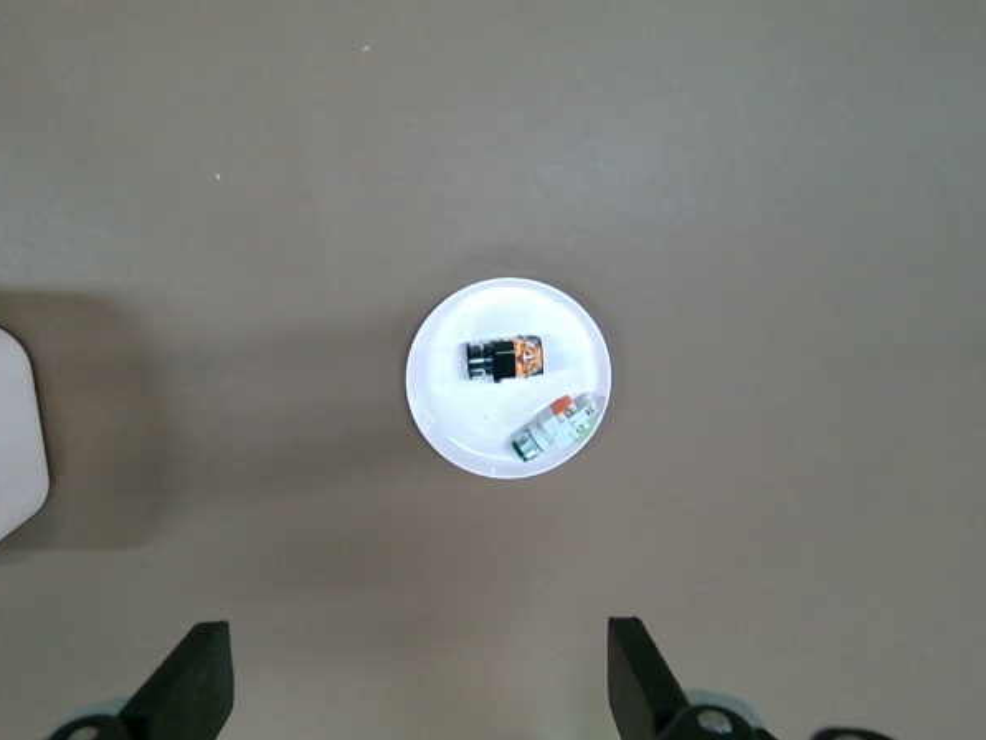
(1) Would the hand remain short of the white plate @ (469, 420) following a 30 inches forward move along its axis? (Y/N)
Solution: N
(2) hand lined up w/ the white plate @ (469, 420) to within 0.4 inches? (Y/N)
Solution: N
